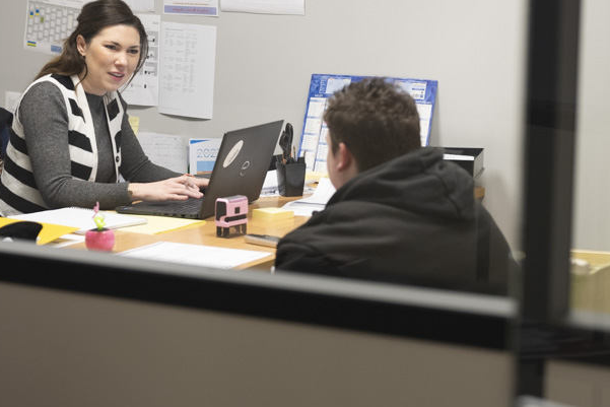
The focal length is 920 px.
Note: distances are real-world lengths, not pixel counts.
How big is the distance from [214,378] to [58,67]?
1793 millimetres

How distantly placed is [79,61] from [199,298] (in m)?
1.74

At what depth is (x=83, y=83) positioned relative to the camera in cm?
286

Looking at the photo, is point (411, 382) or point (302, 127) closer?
point (411, 382)

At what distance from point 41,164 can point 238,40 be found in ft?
4.55

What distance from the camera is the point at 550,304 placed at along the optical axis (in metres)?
0.87

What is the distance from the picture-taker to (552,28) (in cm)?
87

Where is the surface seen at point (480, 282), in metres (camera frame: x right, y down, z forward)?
(0.24, 0.11, 1.27)

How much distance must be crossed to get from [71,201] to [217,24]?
1.45m

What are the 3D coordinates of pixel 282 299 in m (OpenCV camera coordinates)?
(-0.03, 0.13, 1.22)

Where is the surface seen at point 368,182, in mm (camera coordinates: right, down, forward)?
(122, -41, 1762)

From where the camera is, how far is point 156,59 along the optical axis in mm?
3975

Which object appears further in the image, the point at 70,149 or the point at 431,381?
the point at 70,149

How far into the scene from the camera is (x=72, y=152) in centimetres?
278

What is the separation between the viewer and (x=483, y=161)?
254cm

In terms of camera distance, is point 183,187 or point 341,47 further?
point 341,47

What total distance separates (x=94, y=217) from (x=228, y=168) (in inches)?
16.3

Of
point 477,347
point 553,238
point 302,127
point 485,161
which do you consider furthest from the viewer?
point 302,127

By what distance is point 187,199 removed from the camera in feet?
9.11

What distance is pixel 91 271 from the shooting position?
1.33 meters

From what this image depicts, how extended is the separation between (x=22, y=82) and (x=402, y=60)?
5.94 ft

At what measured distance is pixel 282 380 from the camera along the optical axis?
4.07ft

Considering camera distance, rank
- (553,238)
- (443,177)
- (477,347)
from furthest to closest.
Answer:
(443,177) > (477,347) > (553,238)
